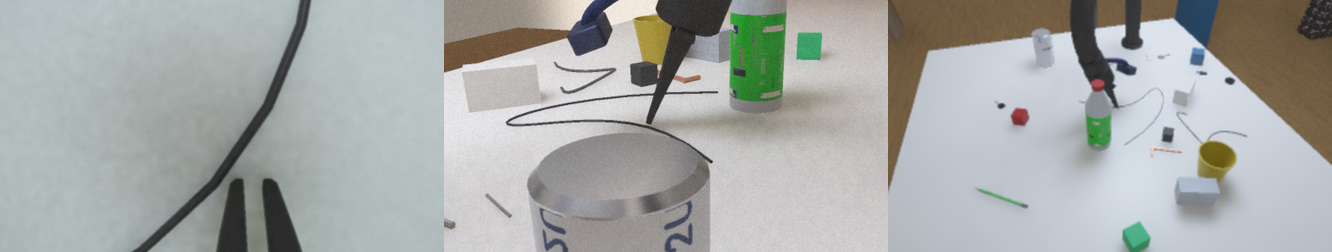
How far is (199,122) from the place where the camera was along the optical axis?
10.3cm

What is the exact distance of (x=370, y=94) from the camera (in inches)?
4.21

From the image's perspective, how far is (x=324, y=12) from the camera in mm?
98

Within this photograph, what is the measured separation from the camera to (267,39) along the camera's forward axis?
9.8 centimetres

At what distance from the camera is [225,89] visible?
0.101 metres

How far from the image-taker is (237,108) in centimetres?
10.3

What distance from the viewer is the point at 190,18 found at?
9.4 centimetres

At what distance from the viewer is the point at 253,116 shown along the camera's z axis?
104 mm
